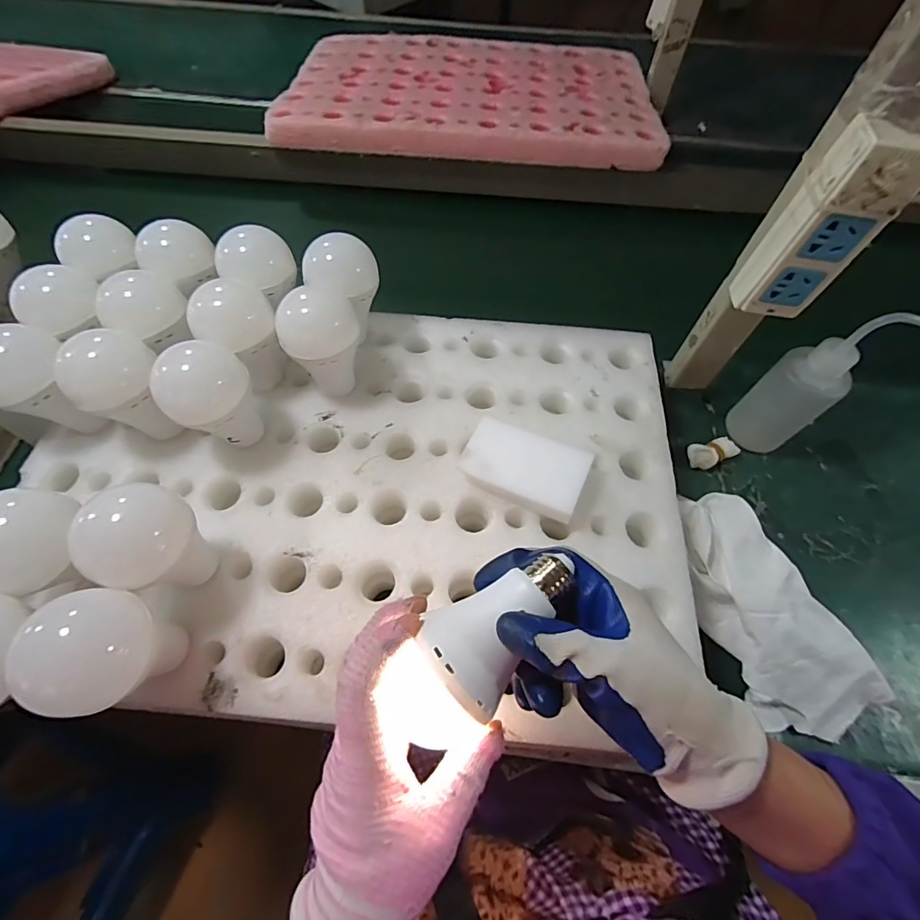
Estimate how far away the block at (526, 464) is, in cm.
37.7
